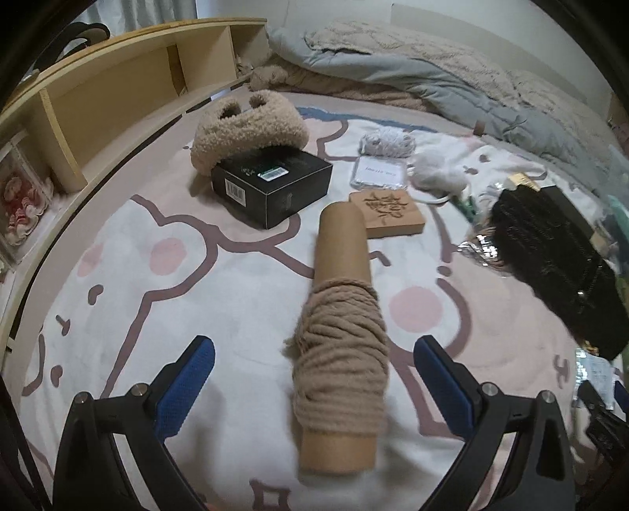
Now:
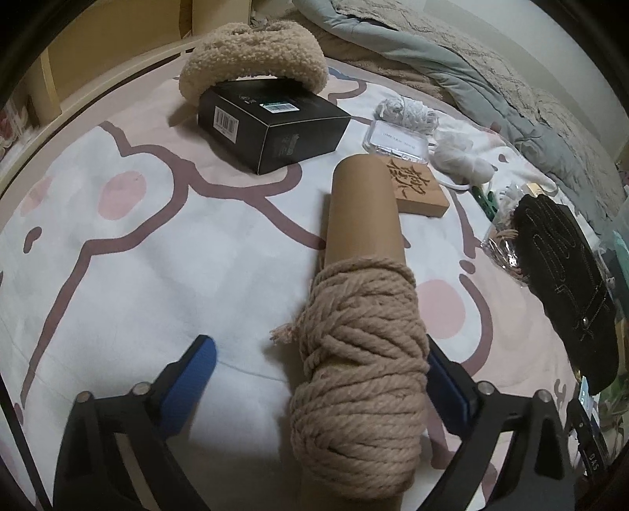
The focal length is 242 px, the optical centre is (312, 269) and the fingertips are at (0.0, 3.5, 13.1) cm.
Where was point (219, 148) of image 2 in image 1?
[235, 211]
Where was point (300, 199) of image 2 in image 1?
[300, 242]
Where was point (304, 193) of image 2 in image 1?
[303, 238]
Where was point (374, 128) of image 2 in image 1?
[358, 165]
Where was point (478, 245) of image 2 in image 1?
[455, 250]
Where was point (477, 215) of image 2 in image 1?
[456, 222]
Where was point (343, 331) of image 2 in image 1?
[312, 327]
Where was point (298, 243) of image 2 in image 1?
[300, 275]
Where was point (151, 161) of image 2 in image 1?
[184, 228]
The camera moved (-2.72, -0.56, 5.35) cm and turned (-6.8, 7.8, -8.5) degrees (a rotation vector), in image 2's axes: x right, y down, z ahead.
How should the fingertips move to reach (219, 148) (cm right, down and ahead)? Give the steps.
In image 1: (235, 211)
Lens distortion: too large to triangulate
Depth ≈ 17.0 cm
Right of the camera ≈ -7.6 cm
Down from the camera ≈ -9.9 cm
Offset = (right, down, depth) - fingertips = (-7.6, -9.9, 17.0) - (0.0, 3.5, 13.1) = (-7.6, -13.4, 3.9) cm
Between the fingers? no
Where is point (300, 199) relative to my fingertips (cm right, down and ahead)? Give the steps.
In image 1: (300, 242)
Lens distortion: small
Without the rotation = (300, 242) rotated by (6.8, -7.8, 8.5) degrees = (273, 208)
Shift in x = 273 - 300 = -27 px
Pixels from centre = 273 - 312 = -39 px
Depth = (focal length * move right - pixels from centre * move ahead) / shift = (242 * (-2.72) - (-39) * 5.35) / (-27) = (-658.24 - (-208.65)) / (-27) = -449.59 / (-27) = 16.7 cm
Right of the camera ≈ -0.9 cm
Down from the camera ≈ -5.0 cm
Offset = (right, down, depth) - fingertips = (-0.9, -5.0, 16.7) - (0.0, 3.5, 13.1) = (-0.9, -8.5, 3.6) cm
Between the fingers? no
